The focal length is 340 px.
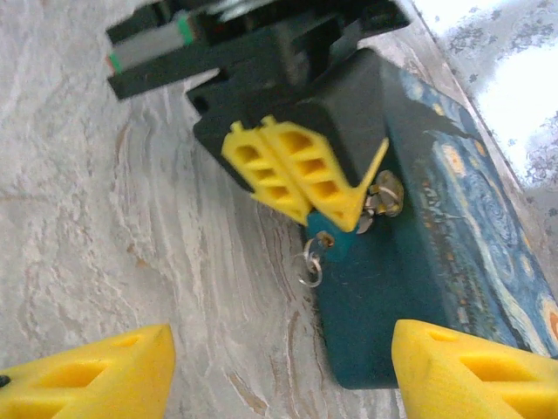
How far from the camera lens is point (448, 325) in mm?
123

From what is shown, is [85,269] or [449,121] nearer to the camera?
[85,269]

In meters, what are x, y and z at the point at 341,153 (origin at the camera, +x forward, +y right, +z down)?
(0.105, 0.019, -0.017)

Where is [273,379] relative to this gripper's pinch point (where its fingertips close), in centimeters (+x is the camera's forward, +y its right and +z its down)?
(7.0, -0.5, 4.7)

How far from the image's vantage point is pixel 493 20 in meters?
0.467

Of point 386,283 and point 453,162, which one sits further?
point 453,162

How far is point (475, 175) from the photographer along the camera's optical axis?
19.4 centimetres

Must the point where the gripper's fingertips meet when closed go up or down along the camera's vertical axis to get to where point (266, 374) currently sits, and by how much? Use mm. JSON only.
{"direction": "down", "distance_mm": 44}

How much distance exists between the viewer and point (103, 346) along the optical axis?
0.253ft

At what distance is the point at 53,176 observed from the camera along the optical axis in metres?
0.145

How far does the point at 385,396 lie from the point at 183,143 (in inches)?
7.37

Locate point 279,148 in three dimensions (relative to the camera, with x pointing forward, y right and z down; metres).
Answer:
(0.111, 0.000, -0.020)

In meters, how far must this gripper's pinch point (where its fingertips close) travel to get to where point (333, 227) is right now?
0.061

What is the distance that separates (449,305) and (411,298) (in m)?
0.014

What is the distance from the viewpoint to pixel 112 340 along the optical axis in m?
0.081

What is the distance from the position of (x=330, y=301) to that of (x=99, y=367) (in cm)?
12.4

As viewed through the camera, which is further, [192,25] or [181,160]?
[181,160]

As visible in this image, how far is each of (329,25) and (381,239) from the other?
0.087 meters

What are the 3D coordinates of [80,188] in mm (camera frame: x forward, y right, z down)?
(149, -88, -9)

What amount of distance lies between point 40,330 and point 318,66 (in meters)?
0.132

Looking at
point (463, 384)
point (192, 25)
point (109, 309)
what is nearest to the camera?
point (463, 384)

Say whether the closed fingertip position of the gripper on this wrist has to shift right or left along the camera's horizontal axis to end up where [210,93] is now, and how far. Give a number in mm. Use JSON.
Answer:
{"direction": "left", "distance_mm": 23}

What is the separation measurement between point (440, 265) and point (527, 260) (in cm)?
9.5

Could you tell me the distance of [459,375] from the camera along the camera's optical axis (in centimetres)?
6.3

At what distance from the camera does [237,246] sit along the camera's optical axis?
7.20 inches

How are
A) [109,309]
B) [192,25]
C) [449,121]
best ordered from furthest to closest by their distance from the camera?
[449,121] → [109,309] → [192,25]

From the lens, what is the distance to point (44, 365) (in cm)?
7.0
